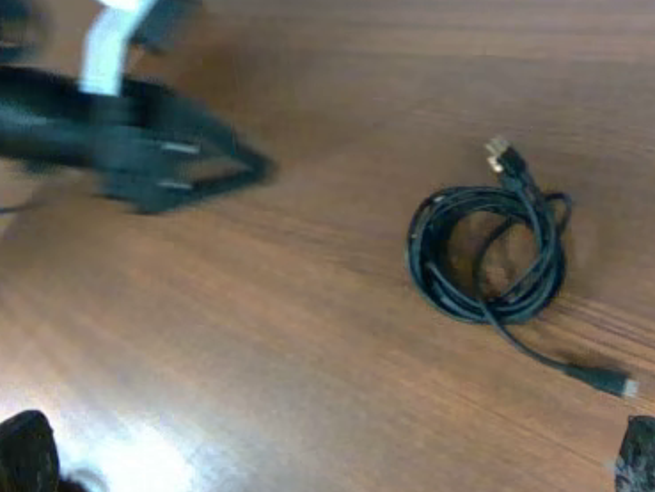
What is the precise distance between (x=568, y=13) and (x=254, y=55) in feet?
1.45

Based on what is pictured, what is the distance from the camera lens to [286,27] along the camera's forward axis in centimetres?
84.2

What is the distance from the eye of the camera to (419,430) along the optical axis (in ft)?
1.44

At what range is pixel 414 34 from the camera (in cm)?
68.8

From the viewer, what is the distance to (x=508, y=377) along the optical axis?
0.43 metres

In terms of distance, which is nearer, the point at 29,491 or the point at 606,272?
the point at 29,491

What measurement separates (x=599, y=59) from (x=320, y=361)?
38.3 centimetres

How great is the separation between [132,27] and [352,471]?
0.35 metres

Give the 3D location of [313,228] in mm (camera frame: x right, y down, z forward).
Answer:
(-14, -19, 603)

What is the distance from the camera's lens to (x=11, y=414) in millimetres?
692

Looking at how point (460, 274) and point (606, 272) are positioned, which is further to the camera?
point (460, 274)

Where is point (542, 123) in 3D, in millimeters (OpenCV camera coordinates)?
(199, -114, 529)

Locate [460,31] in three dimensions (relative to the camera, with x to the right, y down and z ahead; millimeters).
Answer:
(152, -245, 651)

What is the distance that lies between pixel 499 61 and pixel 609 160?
18.1cm

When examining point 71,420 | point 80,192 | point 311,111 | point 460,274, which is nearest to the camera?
point 460,274

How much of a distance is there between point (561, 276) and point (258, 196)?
362 mm

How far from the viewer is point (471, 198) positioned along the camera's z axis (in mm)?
475

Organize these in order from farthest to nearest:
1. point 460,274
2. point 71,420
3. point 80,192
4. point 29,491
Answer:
point 80,192 > point 71,420 > point 460,274 > point 29,491

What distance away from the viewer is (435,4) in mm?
699

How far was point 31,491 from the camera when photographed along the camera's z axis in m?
0.09

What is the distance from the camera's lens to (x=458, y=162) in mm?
554

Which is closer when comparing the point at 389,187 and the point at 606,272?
the point at 606,272

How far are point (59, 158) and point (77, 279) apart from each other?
475 millimetres
